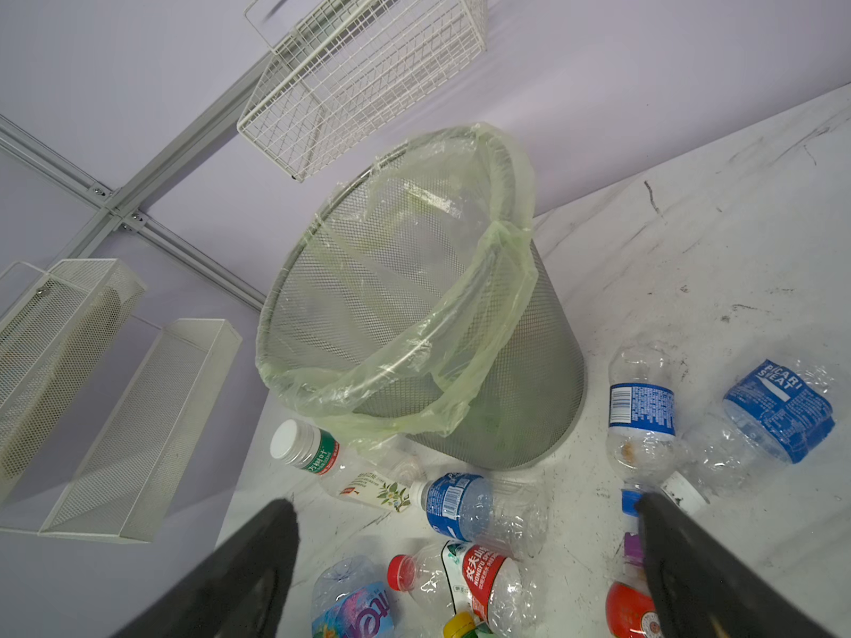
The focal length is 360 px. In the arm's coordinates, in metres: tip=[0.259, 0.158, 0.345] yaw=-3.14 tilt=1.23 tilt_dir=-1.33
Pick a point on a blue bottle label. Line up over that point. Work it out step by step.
Blue bottle label: pixel (772, 393)
Going straight down, the gripper lands at: (668, 588)
Offset right in the picture ≈ 0.127 m
Offset up in the picture ≈ 0.113 m
Picture right, in the arm's axes = (cos(yaw), sin(yaw)) = (cos(-3.14), sin(-3.14)) = (-1.000, -0.002)
Picture up, in the arm's axes = (-sin(yaw), cos(yaw)) = (0.002, -1.000)
Move = offset right × picture right + offset up × picture up = 0.127 × (-1.000, -0.002) + 0.113 × (0.002, -1.000) = (-0.127, -0.113) m
Goal = tip + move = (0.259, 0.158) + (-0.127, -0.113) = (0.132, 0.045) m
Distance to move = √((-0.127)² + (-0.113)²) = 0.170 m
Lined up before moving (within 0.02 m)? 0.170 ≥ 0.02, so no
